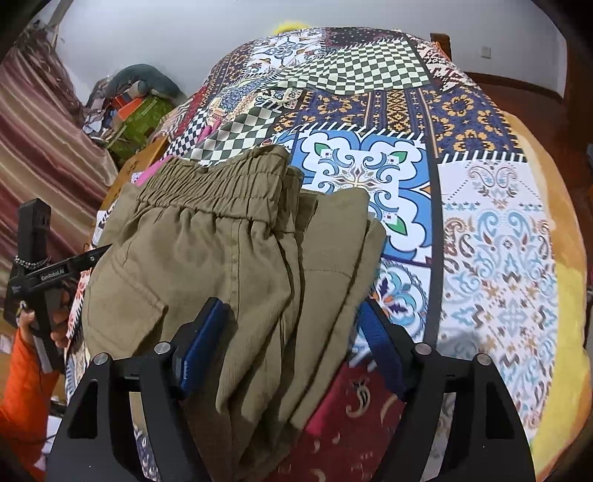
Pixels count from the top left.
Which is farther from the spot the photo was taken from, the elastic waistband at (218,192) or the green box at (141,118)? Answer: The green box.
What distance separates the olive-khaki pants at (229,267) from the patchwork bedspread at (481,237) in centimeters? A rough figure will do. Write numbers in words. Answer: Seventeen centimetres.
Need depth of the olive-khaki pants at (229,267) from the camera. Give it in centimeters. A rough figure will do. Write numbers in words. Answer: Thirteen centimetres.
